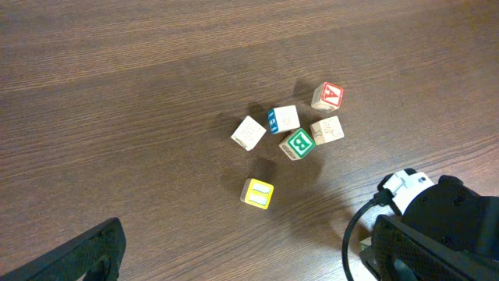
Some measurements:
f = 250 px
Prompt: In the approach direction, what's the distance between the fingertips and the blue-sided cube at (284, 119)? Roughly is fine.
Response: That'd be 24 cm.

Prompt: Identify whether the blue-sided cube at (284, 119) is left or right of the gripper in the image.
Response: It's right for the blue-sided cube at (284, 119).

Prompt: How far ahead, along the approach direction, is the yellow-faced cube at (257, 193) from the gripper fingers? Roughly is fine.
Response: The yellow-faced cube at (257, 193): 18 cm.

Prompt: Is the pointing axis of your fingers within 5 cm of the yellow-faced cube at (257, 193)?
Response: no

